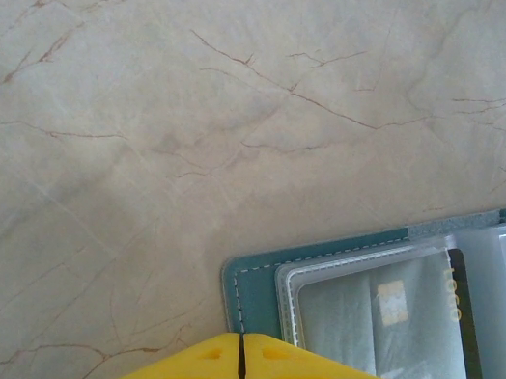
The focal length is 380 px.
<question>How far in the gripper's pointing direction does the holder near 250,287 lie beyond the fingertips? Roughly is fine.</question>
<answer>Approx. 1 centimeter</answer>
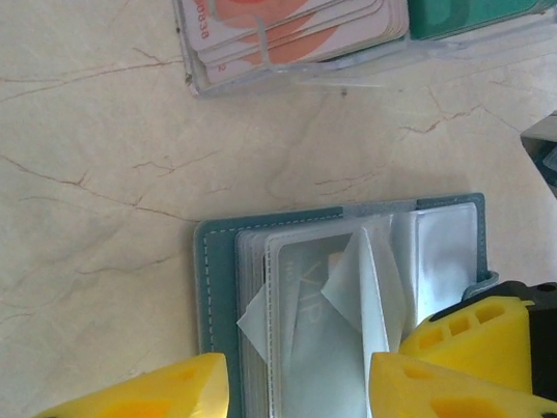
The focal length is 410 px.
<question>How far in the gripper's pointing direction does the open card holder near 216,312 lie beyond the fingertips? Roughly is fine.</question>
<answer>Approx. 3 centimeters</answer>
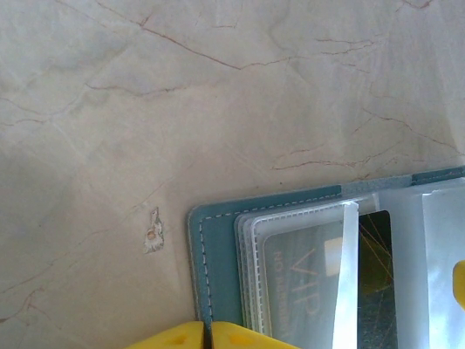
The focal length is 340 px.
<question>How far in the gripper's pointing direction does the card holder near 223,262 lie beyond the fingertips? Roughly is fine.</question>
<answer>Approx. 1 centimeter</answer>
